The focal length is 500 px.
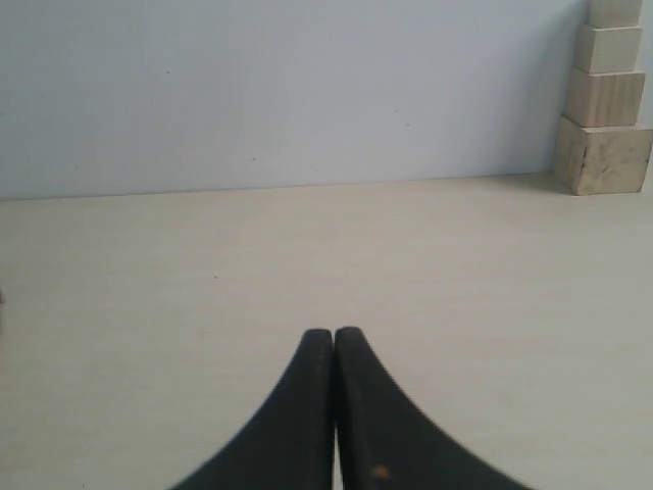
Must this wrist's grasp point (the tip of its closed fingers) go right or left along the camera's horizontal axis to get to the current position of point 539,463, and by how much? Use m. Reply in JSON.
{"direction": "right", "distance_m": 0.129}

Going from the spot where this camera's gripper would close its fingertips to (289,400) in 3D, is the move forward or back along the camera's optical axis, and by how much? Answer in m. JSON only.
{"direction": "back", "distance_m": 0.036}

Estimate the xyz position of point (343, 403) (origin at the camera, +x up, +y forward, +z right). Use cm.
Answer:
(-3.3, 9.3, 0.3)

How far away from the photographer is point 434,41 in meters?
0.600

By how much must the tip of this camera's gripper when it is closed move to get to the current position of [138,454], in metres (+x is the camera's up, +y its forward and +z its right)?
(-0.117, 0.213, -0.124)

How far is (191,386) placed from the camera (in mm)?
382

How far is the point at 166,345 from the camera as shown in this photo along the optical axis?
424 mm

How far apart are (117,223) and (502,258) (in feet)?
1.482

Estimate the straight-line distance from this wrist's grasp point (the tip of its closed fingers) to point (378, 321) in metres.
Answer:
0.322

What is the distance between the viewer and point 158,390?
381mm

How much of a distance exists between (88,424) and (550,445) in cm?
31.1

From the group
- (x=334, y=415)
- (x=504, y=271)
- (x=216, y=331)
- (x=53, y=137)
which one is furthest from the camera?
(x=53, y=137)

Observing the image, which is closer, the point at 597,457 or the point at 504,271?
the point at 597,457

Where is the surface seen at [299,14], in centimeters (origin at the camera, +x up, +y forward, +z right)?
(24.3, 58.3, -2.9)

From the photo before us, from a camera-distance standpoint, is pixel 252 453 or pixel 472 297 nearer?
pixel 252 453

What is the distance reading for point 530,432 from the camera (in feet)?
1.084

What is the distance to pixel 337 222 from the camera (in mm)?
596

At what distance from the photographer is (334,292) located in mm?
474

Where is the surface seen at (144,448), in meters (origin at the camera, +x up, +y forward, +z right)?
(-0.148, 0.337, -0.120)

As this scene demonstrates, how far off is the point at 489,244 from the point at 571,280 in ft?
0.295

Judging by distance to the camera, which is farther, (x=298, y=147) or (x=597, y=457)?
(x=298, y=147)

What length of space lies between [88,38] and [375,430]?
64.5cm

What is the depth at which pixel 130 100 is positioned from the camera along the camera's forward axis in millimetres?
632

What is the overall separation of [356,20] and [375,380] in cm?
56.4

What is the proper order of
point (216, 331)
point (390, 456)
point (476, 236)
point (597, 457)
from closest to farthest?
1. point (390, 456)
2. point (597, 457)
3. point (216, 331)
4. point (476, 236)

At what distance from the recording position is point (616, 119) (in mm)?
601

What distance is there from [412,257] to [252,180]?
269 mm
